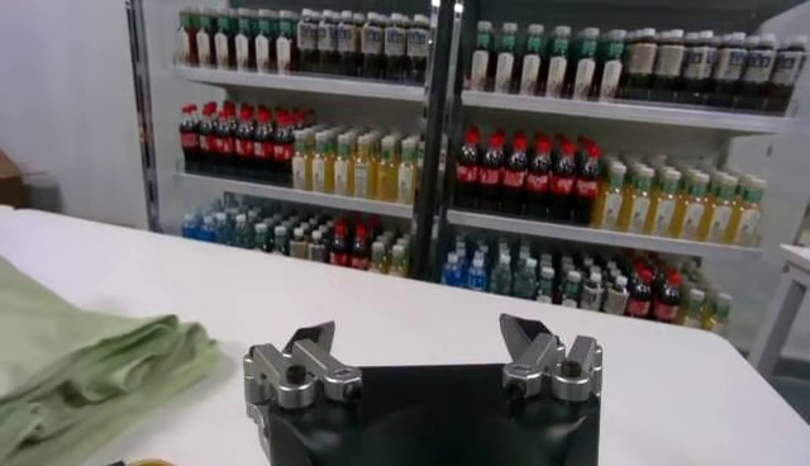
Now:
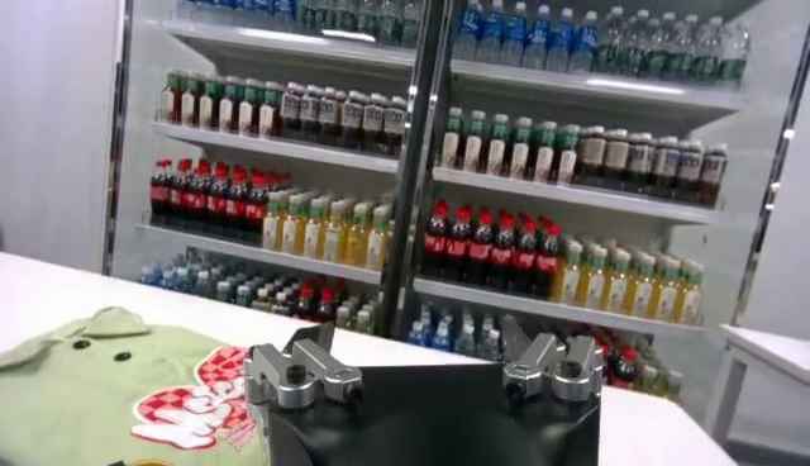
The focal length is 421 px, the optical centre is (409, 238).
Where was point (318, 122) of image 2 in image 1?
[337, 51]
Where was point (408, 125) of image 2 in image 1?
[432, 46]
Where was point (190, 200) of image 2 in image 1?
[219, 145]
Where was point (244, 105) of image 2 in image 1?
[260, 39]
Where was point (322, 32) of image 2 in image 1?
out of view
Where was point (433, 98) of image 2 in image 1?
[458, 10]
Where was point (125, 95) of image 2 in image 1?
[141, 39]
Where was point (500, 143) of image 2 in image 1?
[535, 58]
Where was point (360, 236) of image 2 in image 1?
[389, 170]
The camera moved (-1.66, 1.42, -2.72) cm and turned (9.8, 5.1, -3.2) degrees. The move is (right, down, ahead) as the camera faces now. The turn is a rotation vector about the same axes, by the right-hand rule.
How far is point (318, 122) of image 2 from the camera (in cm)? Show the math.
Same point in image 1: (337, 51)
Lens distortion: small
Corrected for the turn = (337, 51) rotated by (-9.8, -5.1, 3.2) degrees = (311, 125)
Parallax in x = 311 - 318 = -7 px, too small to triangulate
Depth ≈ 139.5 cm
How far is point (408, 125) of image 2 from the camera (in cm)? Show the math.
Same point in image 1: (432, 46)
Lens distortion: small
Corrected for the turn = (432, 46) rotated by (-9.8, -5.1, 3.2) degrees = (402, 128)
Parallax in x = 402 - 408 = -6 px, too small to triangulate
Depth ≈ 121.4 cm
